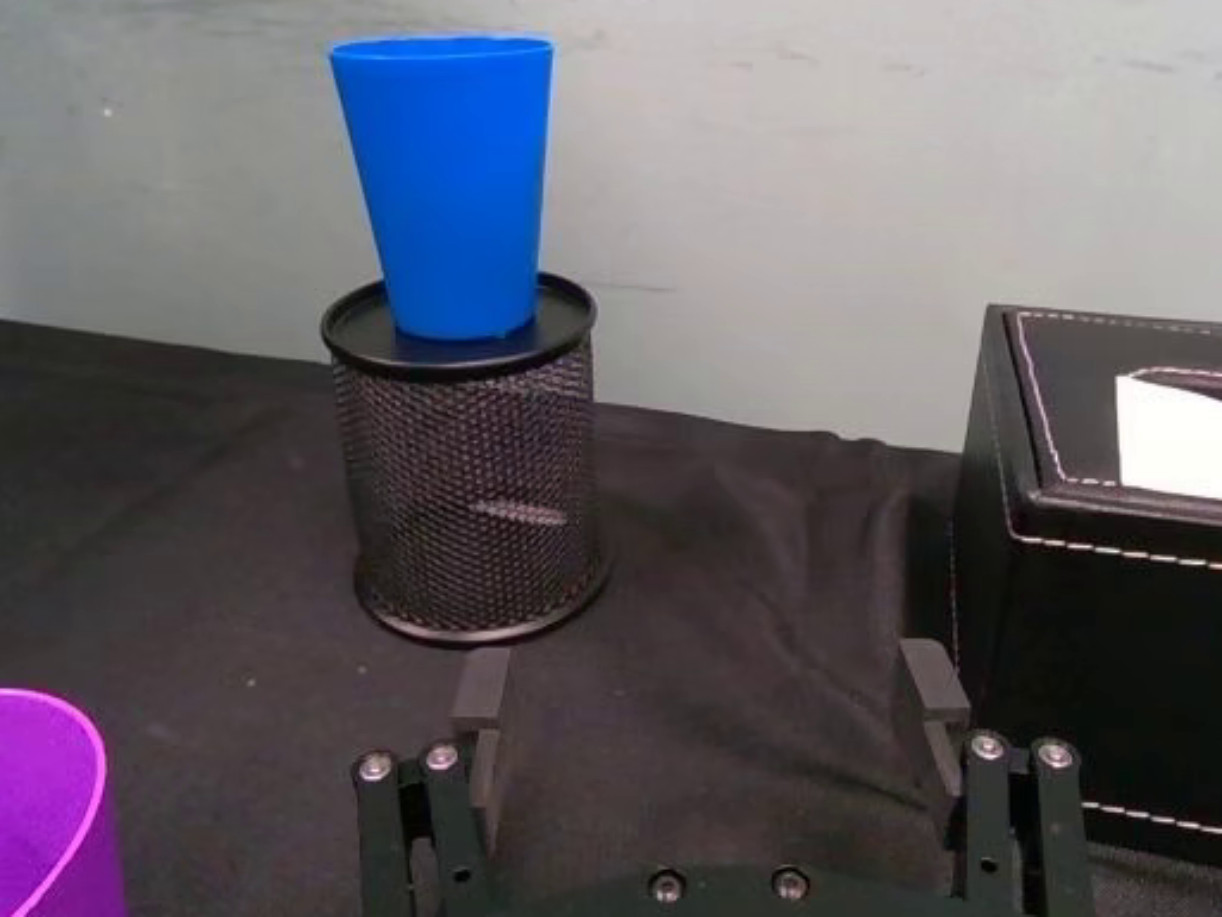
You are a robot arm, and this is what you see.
1. The blue cup near <444, 115>: how long?
Approximately 9.3 cm
2. To grasp the blue cup near <444, 115>, what opening width is needed?
Approximately 4.9 cm
